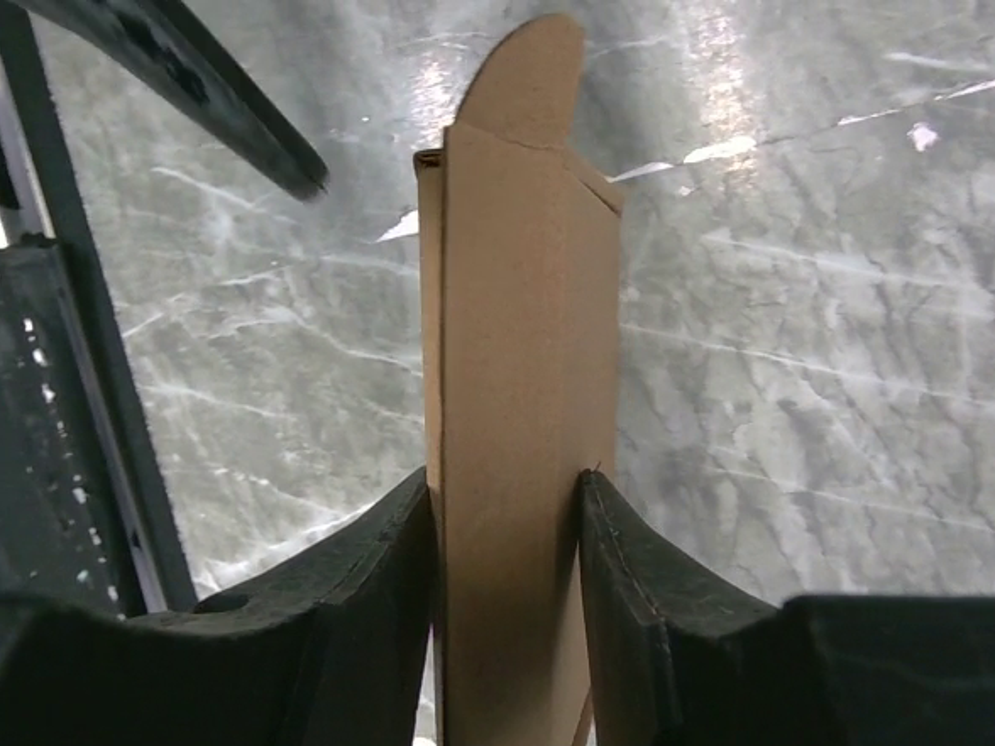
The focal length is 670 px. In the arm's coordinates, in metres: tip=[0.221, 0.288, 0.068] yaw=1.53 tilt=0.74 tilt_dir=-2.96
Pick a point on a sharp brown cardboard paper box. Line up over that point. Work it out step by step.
Sharp brown cardboard paper box: pixel (522, 220)
Spot straight below the gripper: (508, 484)
Error right in the image ≈ 0.010 m
Error up in the image ≈ 0.053 m
Image right, in the arm's axes = (cos(yaw), sin(yaw)) = (cos(1.53), sin(1.53)) = (0.041, 0.999)
Image up, in the arm's axes = (-sin(yaw), cos(yaw)) = (-0.999, 0.041)
Move = error right × image right + error up × image up = 0.010 × (0.041, 0.999) + 0.053 × (-0.999, 0.041) = (-0.053, 0.012) m
New position = tip + move = (0.221, 0.288) + (-0.053, 0.012) = (0.168, 0.300) m
Distance to move = √((-0.053)² + 0.012²) = 0.054 m
Lined up before moving (within 0.02 m)? 0.054 ≥ 0.02, so no
